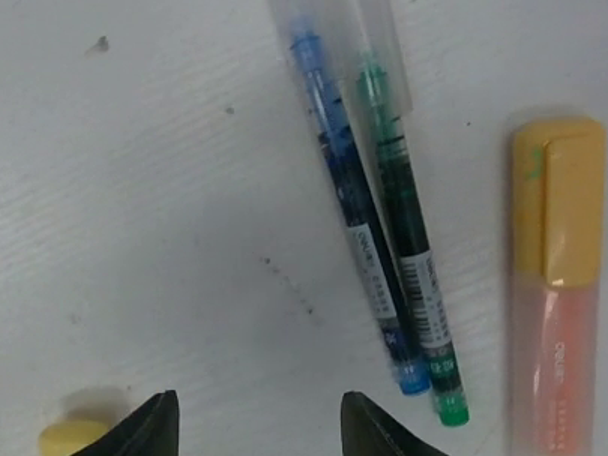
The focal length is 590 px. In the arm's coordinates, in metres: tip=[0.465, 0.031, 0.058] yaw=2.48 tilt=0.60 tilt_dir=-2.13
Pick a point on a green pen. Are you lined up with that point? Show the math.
Green pen: pixel (410, 254)
Going straight down, the gripper lands at: (269, 327)
Gap right in the picture ~ 0.042 m
Gap up in the picture ~ 0.026 m
Picture right, in the arm's axes = (cos(yaw), sin(yaw)) = (cos(2.48), sin(2.48)) = (-0.789, 0.614)
Picture up, in the arm's axes = (-sin(yaw), cos(yaw)) = (-0.614, -0.789)
Move = gap right * picture right + gap up * picture up = 0.042 * (-0.789, 0.614) + 0.026 * (-0.614, -0.789) = (-0.049, 0.005) m
New position = tip + move = (0.465, 0.031) + (-0.049, 0.005) = (0.416, 0.036) m
Distance to move = sqrt((-0.049)**2 + 0.005**2) = 0.049 m
Lined up (within 0.02 m)? 0.049 >= 0.02, so no
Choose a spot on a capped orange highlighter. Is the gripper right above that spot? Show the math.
Capped orange highlighter: pixel (554, 345)
Going straight down, the gripper lands at: (269, 327)
Gap right in the picture ~ 0.086 m
Gap up in the picture ~ -0.001 m
Picture right, in the arm's axes = (cos(yaw), sin(yaw)) = (cos(2.48), sin(2.48)) = (-0.789, 0.614)
Picture up, in the arm's axes = (-sin(yaw), cos(yaw)) = (-0.614, -0.789)
Move = gap right * picture right + gap up * picture up = 0.086 * (-0.789, 0.614) + (-0.001) * (-0.614, -0.789) = (-0.067, 0.054) m
New position = tip + move = (0.465, 0.031) + (-0.067, 0.054) = (0.398, 0.085) m
Distance to move = sqrt((-0.067)**2 + 0.054**2) = 0.086 m
Lined up (within 0.02 m)? 0.086 >= 0.02, so no
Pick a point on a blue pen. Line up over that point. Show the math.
Blue pen: pixel (350, 225)
Going straight down, the gripper lands at: (269, 327)
Gap right in the picture ~ 0.023 m
Gap up in the picture ~ 0.033 m
Picture right, in the arm's axes = (cos(yaw), sin(yaw)) = (cos(2.48), sin(2.48)) = (-0.789, 0.614)
Picture up, in the arm's axes = (-sin(yaw), cos(yaw)) = (-0.614, -0.789)
Move = gap right * picture right + gap up * picture up = 0.023 * (-0.789, 0.614) + 0.033 * (-0.614, -0.789) = (-0.038, -0.012) m
New position = tip + move = (0.465, 0.031) + (-0.038, -0.012) = (0.427, 0.019) m
Distance to move = sqrt((-0.038)**2 + (-0.012)**2) = 0.040 m
Lined up before the move (within 0.02 m)? 0.040 >= 0.02, so no
